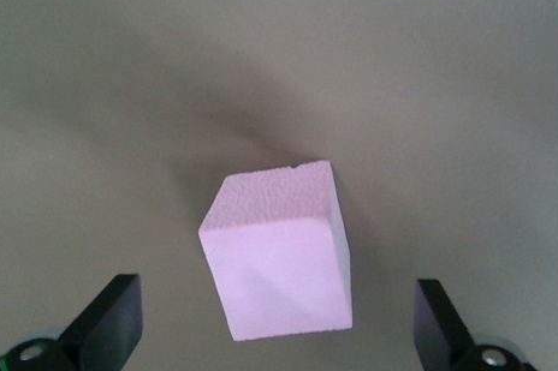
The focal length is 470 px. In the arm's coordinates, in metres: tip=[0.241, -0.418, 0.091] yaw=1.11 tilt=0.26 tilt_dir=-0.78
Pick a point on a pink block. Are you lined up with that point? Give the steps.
Pink block: pixel (273, 240)
Spot straight below the gripper: (289, 250)
Offset right in the picture ~ -0.006 m
Offset up in the picture ~ 0.004 m
Picture right, in the arm's axes = (cos(yaw), sin(yaw)) = (cos(1.11), sin(1.11)) = (0.445, 0.896)
Picture up, in the arm's axes = (-sin(yaw), cos(yaw)) = (-0.896, 0.445)
Move = offset right * picture right + offset up * picture up = -0.006 * (0.445, 0.896) + 0.004 * (-0.896, 0.445) = (-0.006, -0.004) m
Goal = tip + move = (0.241, -0.418) + (-0.006, -0.004) = (0.235, -0.422) m
Distance to move = sqrt((-0.006)**2 + (-0.004)**2) = 0.007 m
Lined up (within 0.02 m)? 0.007 < 0.02, so yes
